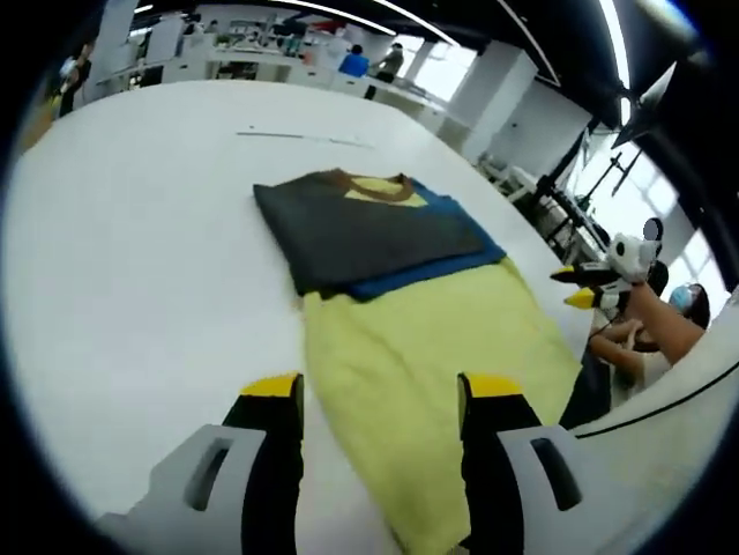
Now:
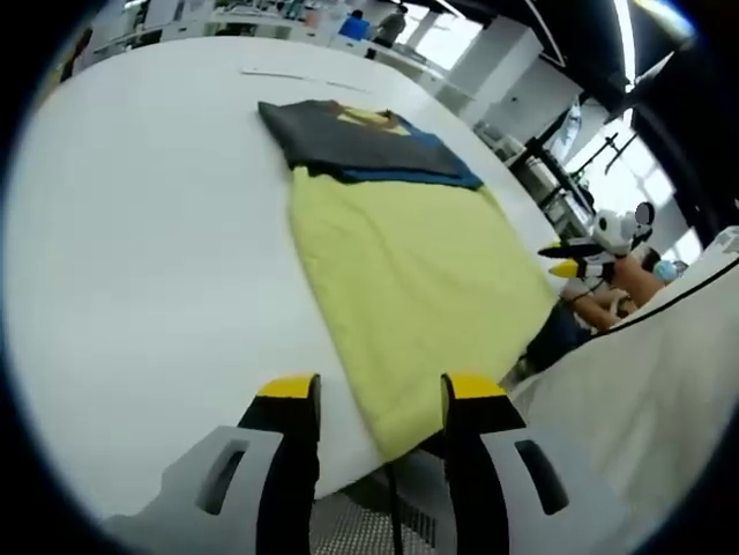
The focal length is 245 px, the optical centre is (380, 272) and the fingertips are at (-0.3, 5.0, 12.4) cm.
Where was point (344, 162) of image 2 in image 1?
[358, 274]
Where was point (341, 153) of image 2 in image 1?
[353, 259]
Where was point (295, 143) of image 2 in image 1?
[299, 253]
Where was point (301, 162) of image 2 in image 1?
[311, 287]
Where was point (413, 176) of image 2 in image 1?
[434, 268]
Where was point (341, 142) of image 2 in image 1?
[352, 239]
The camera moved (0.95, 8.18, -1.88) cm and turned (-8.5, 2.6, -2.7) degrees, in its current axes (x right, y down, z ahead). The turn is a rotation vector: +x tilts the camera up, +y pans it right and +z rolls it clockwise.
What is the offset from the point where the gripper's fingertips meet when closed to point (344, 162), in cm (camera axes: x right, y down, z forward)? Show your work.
Same point in image 1: (358, 274)
Lens distortion: too large to triangulate
Estimated depth ~ 23.5 cm
Right of the camera ~ -3.7 cm
Down from the camera ~ -11.4 cm
Offset = (right, down, depth) - fingertips = (-3.7, -11.4, 23.5) - (-0.3, 5.0, 12.4) = (-3.4, -16.4, 11.1) cm
Between the fingers? no
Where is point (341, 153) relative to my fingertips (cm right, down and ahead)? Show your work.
Same point in image 1: (353, 259)
Lens distortion: too large to triangulate
Estimated depth ~ 24.6 cm
Right of the camera ~ -4.3 cm
Down from the camera ~ -13.1 cm
Offset = (right, down, depth) - fingertips = (-4.3, -13.1, 24.6) - (-0.3, 5.0, 12.4) = (-4.0, -18.1, 12.2) cm
Between the fingers? no
